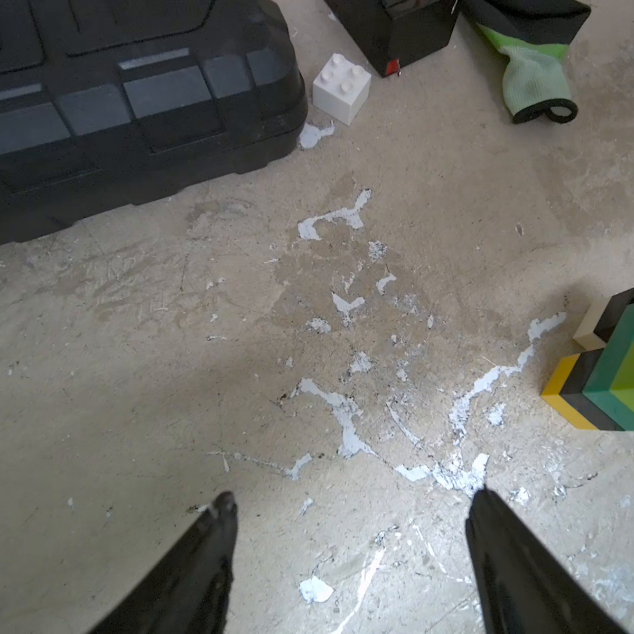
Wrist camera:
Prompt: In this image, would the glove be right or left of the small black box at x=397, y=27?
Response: right

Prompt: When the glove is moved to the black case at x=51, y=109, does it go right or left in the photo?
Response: left

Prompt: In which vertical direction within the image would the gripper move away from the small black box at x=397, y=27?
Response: down

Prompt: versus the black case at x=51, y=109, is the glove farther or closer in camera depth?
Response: farther

